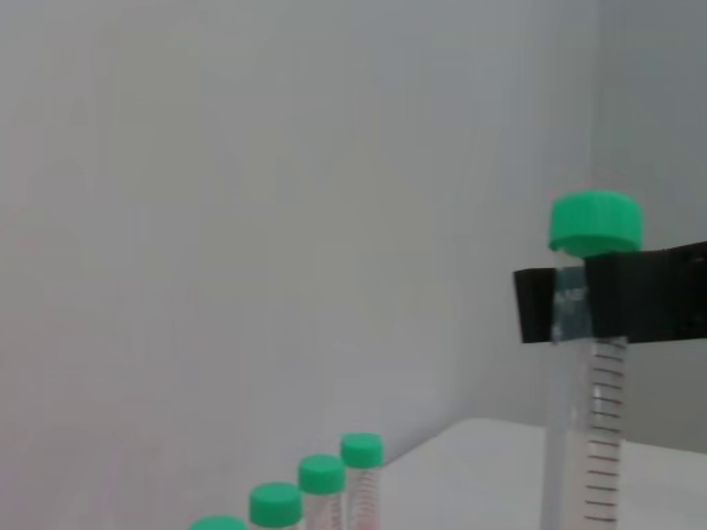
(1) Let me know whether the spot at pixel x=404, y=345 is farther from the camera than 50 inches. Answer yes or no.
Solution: No
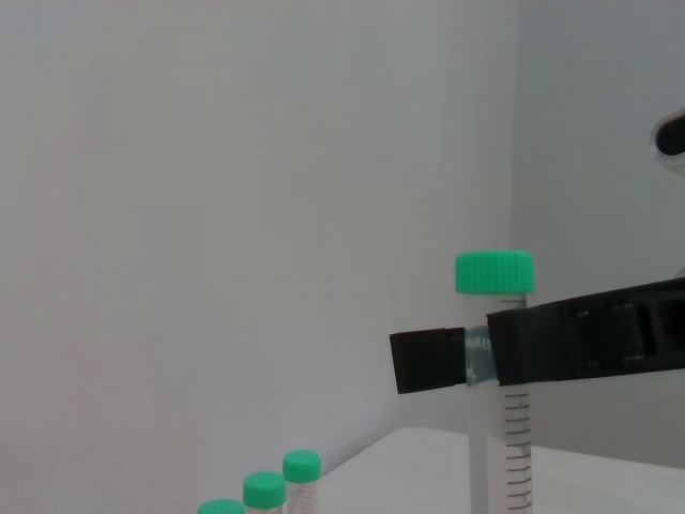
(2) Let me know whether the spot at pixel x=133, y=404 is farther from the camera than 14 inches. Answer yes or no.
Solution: Yes
